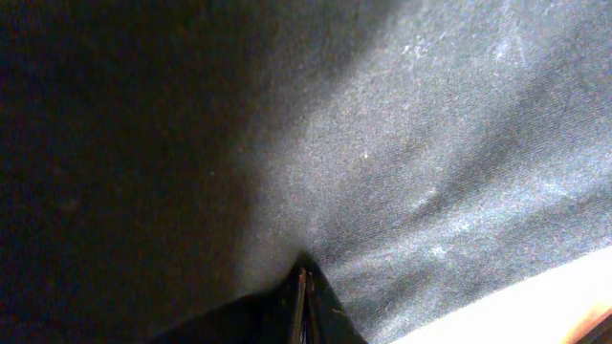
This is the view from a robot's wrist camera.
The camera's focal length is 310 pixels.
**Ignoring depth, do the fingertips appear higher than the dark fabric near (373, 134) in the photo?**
no

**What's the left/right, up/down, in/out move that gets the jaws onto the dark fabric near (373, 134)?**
0.021 m to the right, 0.041 m up, 0.019 m forward

